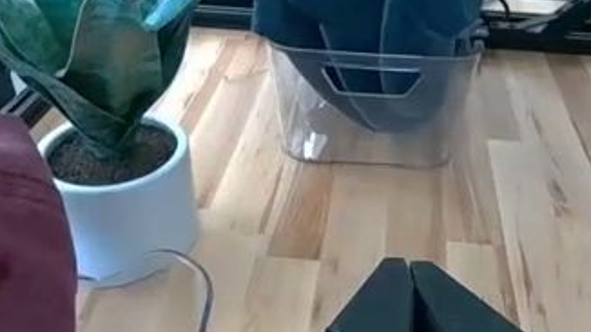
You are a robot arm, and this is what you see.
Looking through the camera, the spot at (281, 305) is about 15 in away.
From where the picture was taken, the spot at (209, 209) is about 18 in away.
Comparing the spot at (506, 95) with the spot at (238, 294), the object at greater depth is the spot at (506, 95).
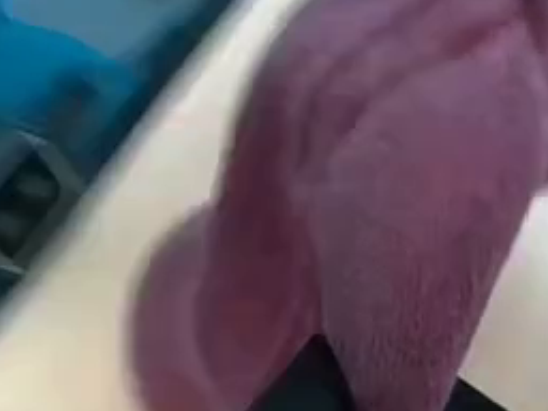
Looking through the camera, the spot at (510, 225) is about 4 in away.
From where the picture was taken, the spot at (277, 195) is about 5 in away.
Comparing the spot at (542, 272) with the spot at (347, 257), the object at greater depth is the spot at (542, 272).
